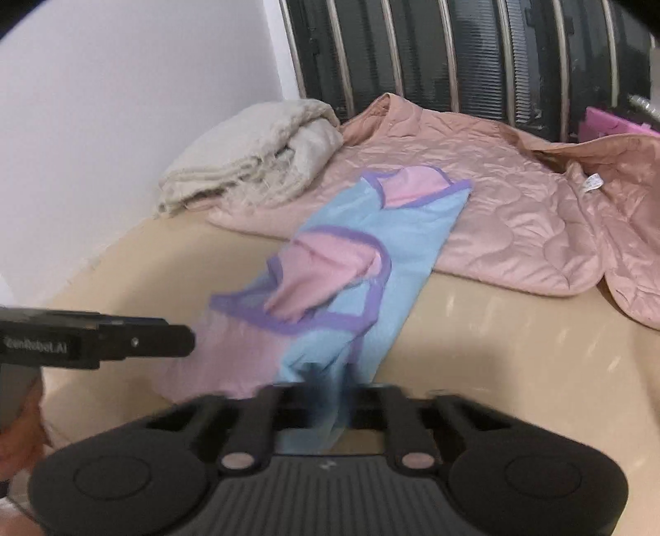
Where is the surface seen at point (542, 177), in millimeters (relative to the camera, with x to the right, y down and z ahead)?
(326, -185, 356)

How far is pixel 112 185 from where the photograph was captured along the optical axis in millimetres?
458

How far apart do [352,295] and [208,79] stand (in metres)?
0.714

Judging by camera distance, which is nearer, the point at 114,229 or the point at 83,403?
the point at 83,403

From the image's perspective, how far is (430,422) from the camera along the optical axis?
0.259ft

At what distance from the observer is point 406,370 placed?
0.175m

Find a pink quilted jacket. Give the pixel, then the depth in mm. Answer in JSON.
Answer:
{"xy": [516, 205], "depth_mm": 298}

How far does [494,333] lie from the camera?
182mm

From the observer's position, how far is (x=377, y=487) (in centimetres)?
4.8

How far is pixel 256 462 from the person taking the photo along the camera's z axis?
55 mm

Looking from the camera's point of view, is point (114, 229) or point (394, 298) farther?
point (114, 229)

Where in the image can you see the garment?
[363,255]

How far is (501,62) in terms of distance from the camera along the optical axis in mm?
443

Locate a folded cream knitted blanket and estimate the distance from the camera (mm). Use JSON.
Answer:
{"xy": [252, 160], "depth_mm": 394}

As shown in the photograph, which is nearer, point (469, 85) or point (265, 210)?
point (265, 210)

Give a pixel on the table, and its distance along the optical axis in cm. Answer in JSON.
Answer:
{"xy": [516, 351], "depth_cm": 16.8}

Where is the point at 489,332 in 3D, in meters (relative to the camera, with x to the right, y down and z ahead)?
(0.108, 0.022, 0.184)

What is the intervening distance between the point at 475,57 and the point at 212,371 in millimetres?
769

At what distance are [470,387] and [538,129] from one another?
0.715 meters

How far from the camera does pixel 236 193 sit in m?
0.419

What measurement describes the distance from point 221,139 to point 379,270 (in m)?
0.429
